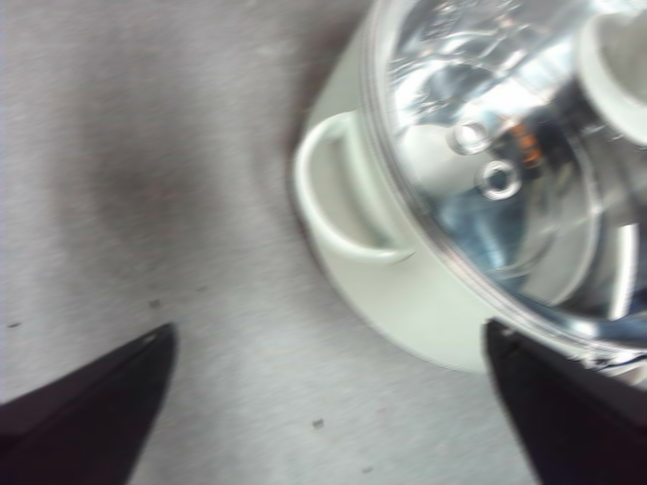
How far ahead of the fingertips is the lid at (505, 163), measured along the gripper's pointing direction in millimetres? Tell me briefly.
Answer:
Looks like 244 millimeters.
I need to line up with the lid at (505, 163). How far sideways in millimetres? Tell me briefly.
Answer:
136 millimeters right, roughly.
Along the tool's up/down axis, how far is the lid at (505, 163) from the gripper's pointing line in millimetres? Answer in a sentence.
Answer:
I'd say 4 millimeters up.
